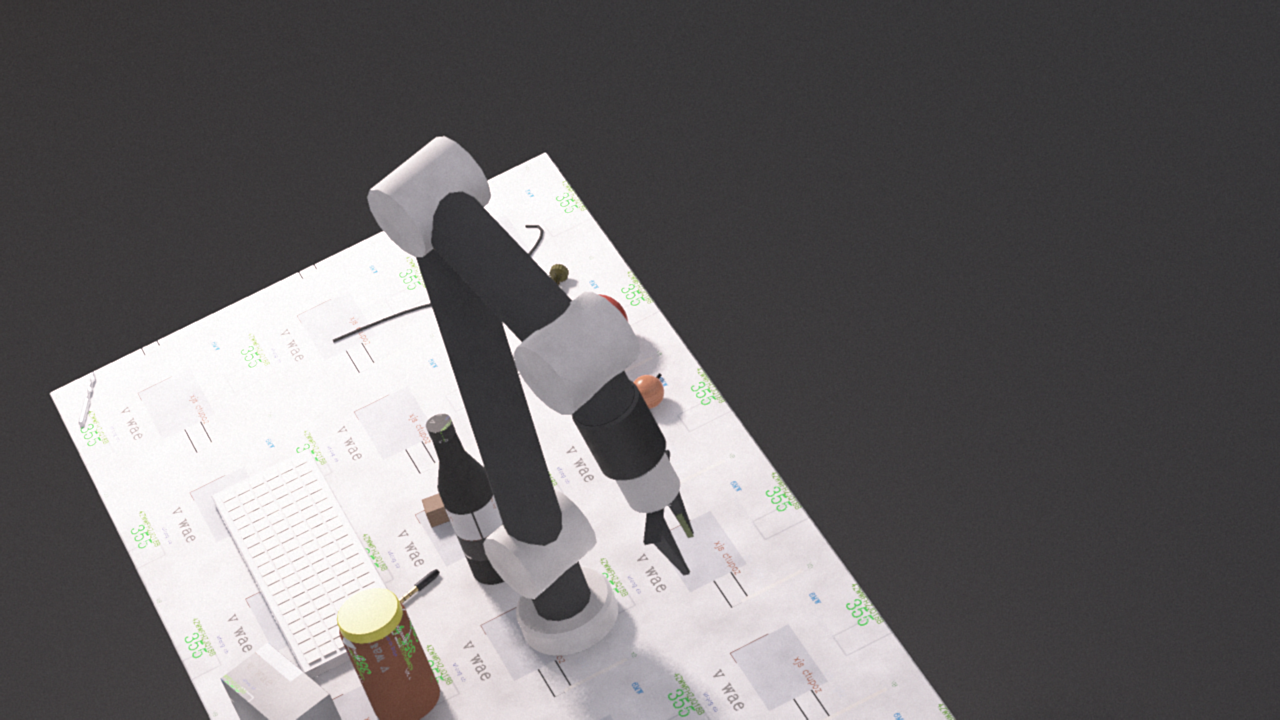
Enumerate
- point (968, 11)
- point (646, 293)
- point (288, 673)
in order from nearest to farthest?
point (288, 673), point (646, 293), point (968, 11)

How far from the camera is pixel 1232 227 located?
20.090 ft

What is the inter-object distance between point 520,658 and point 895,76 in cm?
226.6

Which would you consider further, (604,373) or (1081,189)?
(1081,189)

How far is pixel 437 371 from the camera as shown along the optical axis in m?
4.96

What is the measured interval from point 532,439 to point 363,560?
0.45 metres

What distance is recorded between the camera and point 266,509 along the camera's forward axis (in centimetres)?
482.9

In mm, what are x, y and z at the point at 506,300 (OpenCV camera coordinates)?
(-132, -59, 4019)

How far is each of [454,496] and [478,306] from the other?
16.95 inches

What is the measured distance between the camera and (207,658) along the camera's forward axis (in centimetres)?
469.2

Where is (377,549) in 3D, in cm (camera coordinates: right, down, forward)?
(-30.6, 22.1, 475.2)

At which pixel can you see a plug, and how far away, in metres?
[421, 584], 4.675 metres

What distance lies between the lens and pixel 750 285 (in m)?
6.32

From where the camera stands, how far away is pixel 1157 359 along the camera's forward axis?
5.96 meters

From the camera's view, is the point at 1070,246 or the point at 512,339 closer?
the point at 512,339

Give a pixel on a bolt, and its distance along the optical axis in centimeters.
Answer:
(559,273), 500.9 centimeters

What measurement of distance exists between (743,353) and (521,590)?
1756 millimetres

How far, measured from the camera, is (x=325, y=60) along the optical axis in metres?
7.06

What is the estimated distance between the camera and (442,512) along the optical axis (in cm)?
474.2
